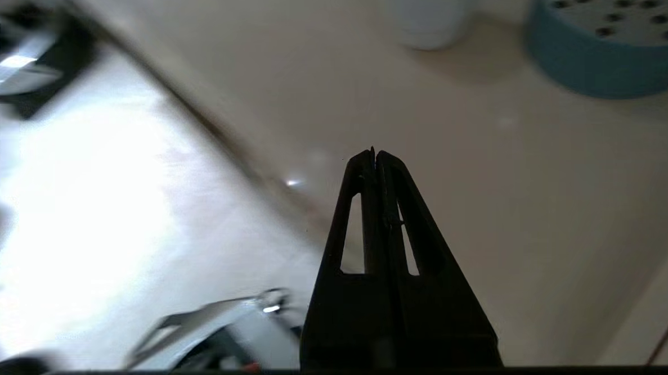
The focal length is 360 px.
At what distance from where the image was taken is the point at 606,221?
0.216 meters

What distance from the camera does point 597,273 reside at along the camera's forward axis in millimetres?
206

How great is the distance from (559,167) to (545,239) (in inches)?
2.07

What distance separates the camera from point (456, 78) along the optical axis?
0.963 feet

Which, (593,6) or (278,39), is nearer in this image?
(593,6)

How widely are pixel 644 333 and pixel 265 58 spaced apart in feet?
1.174

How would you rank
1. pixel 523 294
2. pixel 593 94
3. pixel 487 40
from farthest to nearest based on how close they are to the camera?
pixel 487 40
pixel 593 94
pixel 523 294

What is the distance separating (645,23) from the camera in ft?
0.704

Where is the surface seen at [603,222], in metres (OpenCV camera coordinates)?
(0.165, 0.021, 0.217)

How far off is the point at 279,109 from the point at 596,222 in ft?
0.846

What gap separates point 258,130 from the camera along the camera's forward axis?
1.080 feet

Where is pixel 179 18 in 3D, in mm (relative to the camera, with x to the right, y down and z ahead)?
(-188, -207, 447)

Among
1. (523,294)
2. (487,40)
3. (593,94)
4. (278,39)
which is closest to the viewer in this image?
(523,294)

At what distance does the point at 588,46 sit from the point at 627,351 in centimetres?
17.9

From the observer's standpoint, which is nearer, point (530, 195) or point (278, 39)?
point (530, 195)

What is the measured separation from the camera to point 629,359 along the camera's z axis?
165mm

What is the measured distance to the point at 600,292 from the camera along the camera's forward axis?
0.661ft

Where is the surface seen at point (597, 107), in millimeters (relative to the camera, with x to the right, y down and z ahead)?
(186, -57, 249)

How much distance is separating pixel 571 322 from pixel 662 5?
202 millimetres

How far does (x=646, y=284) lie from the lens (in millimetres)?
178

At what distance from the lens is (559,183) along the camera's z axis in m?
0.235

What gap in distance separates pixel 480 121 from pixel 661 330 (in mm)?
163
